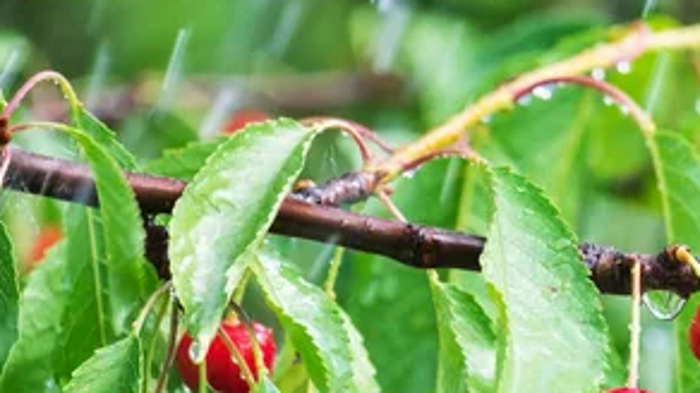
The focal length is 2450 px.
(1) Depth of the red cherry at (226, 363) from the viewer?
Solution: ~48.5 centimeters
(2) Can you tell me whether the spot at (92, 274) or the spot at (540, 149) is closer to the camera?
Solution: The spot at (92, 274)
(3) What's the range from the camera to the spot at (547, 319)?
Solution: ~44.5 centimeters
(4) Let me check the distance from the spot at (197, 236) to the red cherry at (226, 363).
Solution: ~5.3 centimeters
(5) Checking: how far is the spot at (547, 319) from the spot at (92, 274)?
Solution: ~10.2 centimeters
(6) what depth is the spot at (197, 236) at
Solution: ~43.7 centimeters
